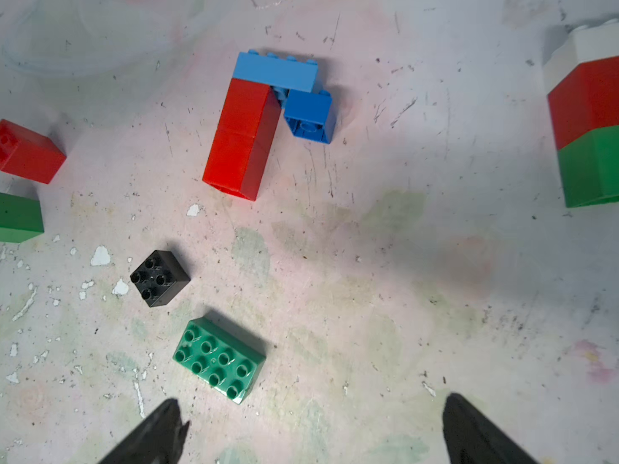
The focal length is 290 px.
<question>Always grabbing the leftmost remaining item in view, which of the long light-blue studded plastic brick at [286, 74] or the green long brick at [4, 218] gets picked second?
a) the long light-blue studded plastic brick b) the green long brick</question>
<answer>a</answer>
<question>If the camera were centred on the long light-blue studded plastic brick at [286, 74] and should pan to centre the green long brick at [4, 218], which pan direction would be an error, left or right?
a) right b) left</question>
<answer>a</answer>
<question>Scanning this photo from bottom to top, which do you reach first, the long light-blue studded plastic brick at [286, 74] or the green long brick at [4, 218]?
a) the green long brick b) the long light-blue studded plastic brick</question>
<answer>a</answer>
